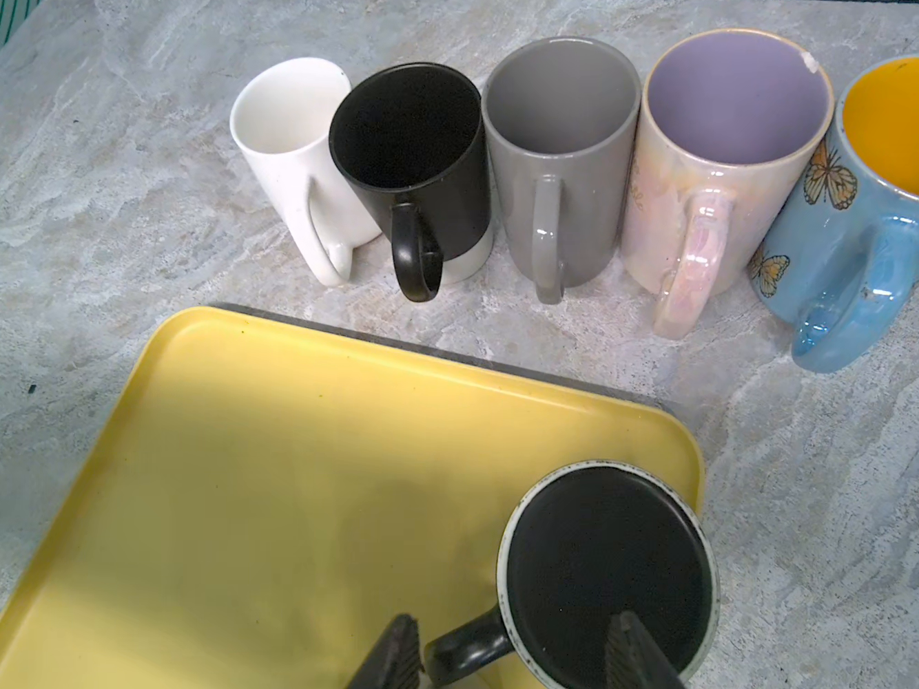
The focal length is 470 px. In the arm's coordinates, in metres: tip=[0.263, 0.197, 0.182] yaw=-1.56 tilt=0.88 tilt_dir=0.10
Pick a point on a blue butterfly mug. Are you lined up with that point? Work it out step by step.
Blue butterfly mug: at (832, 239)
Where the gripper would land, going straight down: (531, 616)
Error right in the image: about 0.151 m
Error up in the image: about 0.153 m
Image right, in the arm's axes = (cos(yaw), sin(yaw)) = (cos(-1.56), sin(-1.56)) = (0.011, -1.000)
Image up, in the arm's axes = (-sin(yaw), cos(yaw)) = (1.000, 0.011)
Move = error right * image right + error up * image up = 0.151 * (0.011, -1.000) + 0.153 * (1.000, 0.011) = (0.155, -0.149) m
Target = tip + move = (0.263, 0.197) + (0.155, -0.149) = (0.418, 0.048) m
Distance to move = sqrt(0.155^2 + (-0.149)^2) = 0.215 m
Lined up (within 0.02 m)? 0.215 >= 0.02, so no
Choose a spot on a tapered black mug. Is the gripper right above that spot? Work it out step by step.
Tapered black mug: at (411, 153)
Where the gripper would land, going straight down: (531, 616)
Error right in the image: about -0.074 m
Error up in the image: about 0.259 m
Image right, in the arm's axes = (cos(yaw), sin(yaw)) = (cos(-1.56), sin(-1.56)) = (0.011, -1.000)
Image up, in the arm's axes = (-sin(yaw), cos(yaw)) = (1.000, 0.011)
Move = error right * image right + error up * image up = -0.074 * (0.011, -1.000) + 0.259 * (1.000, 0.011) = (0.258, 0.077) m
Target = tip + move = (0.263, 0.197) + (0.258, 0.077) = (0.521, 0.274) m
Distance to move = sqrt(0.258^2 + 0.077^2) = 0.269 m
Lined up (within 0.02 m)? 0.269 >= 0.02, so no
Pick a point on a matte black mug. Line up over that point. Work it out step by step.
Matte black mug: at (606, 582)
Where the gripper would land, going straight down: (531, 616)
Error right in the image: about 0.028 m
Error up in the image: about 0.011 m
Image right, in the arm's axes = (cos(yaw), sin(yaw)) = (cos(-1.56), sin(-1.56)) = (0.011, -1.000)
Image up, in the arm's axes = (-sin(yaw), cos(yaw)) = (1.000, 0.011)
Move = error right * image right + error up * image up = 0.028 * (0.011, -1.000) + 0.011 * (1.000, 0.011) = (0.011, -0.028) m
Target = tip + move = (0.263, 0.197) + (0.011, -0.028) = (0.274, 0.169) m
Distance to move = sqrt(0.011^2 + (-0.028)^2) = 0.030 m
Lined up before moving (within 0.02 m)? 0.030 >= 0.02, so no
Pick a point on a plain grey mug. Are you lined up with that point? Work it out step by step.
Plain grey mug: at (561, 161)
Where the gripper would land, going straight down: (531, 616)
Error right in the image: about 0.021 m
Error up in the image: about 0.184 m
Image right, in the arm's axes = (cos(yaw), sin(yaw)) = (cos(-1.56), sin(-1.56)) = (0.011, -1.000)
Image up, in the arm's axes = (-sin(yaw), cos(yaw)) = (1.000, 0.011)
Move = error right * image right + error up * image up = 0.021 * (0.011, -1.000) + 0.184 * (1.000, 0.011) = (0.184, -0.019) m
Target = tip + move = (0.263, 0.197) + (0.184, -0.019) = (0.447, 0.178) m
Distance to move = sqrt(0.184^2 + (-0.019)^2) = 0.185 m
Lined up (within 0.02 m)? 0.185 >= 0.02, so no
